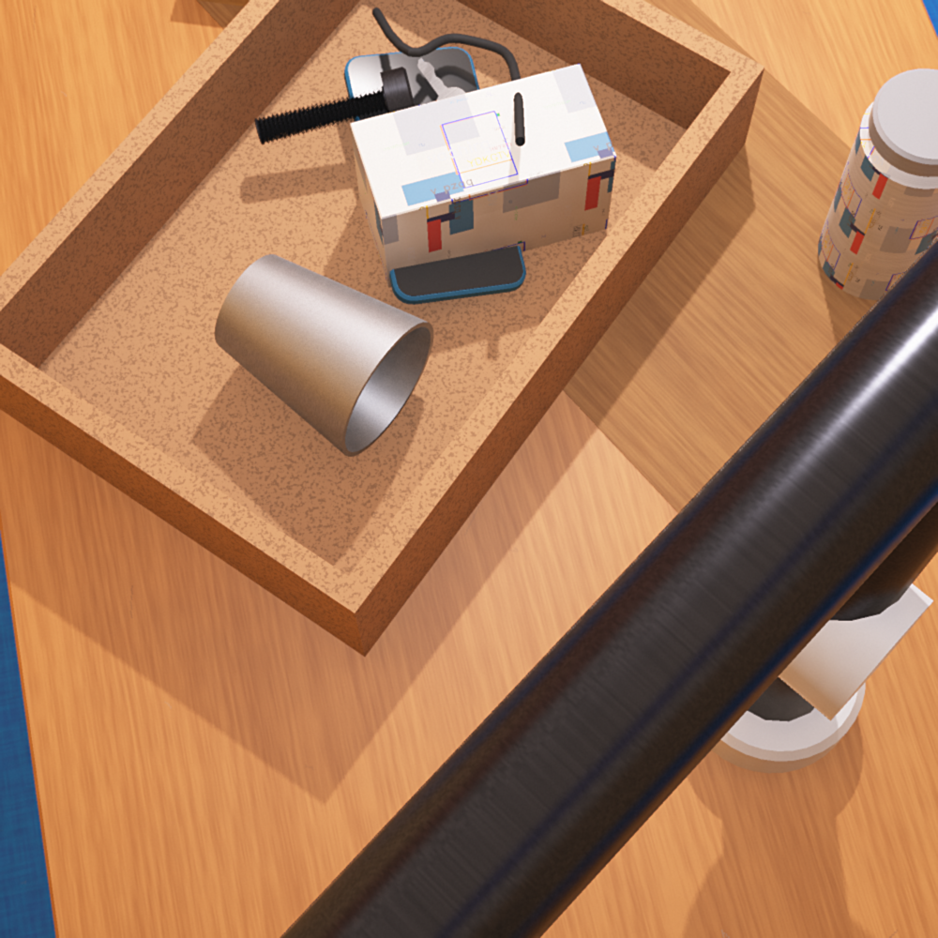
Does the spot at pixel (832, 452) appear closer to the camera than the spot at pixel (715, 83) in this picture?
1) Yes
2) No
1
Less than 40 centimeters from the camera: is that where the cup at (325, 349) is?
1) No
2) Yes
1
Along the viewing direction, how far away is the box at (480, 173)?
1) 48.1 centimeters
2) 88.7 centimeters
2
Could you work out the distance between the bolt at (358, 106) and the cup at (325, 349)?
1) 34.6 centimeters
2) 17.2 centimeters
2
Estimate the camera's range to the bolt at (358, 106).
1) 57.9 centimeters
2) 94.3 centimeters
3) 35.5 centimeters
2
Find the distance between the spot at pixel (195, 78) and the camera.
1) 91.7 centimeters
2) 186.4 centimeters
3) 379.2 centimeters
1
